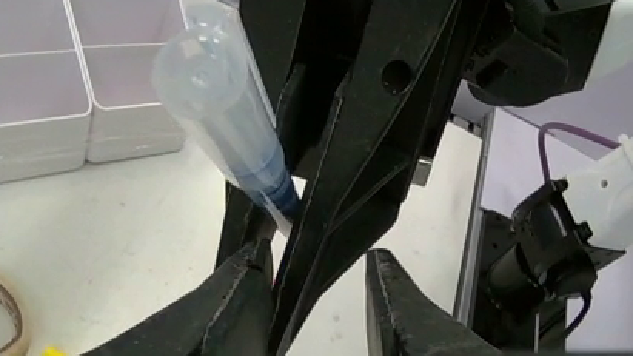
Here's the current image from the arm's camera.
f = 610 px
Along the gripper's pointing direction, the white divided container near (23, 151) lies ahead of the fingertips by 9 inches.
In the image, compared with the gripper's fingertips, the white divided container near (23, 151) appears higher.
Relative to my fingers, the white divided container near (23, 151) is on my left.
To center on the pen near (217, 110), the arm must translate left.
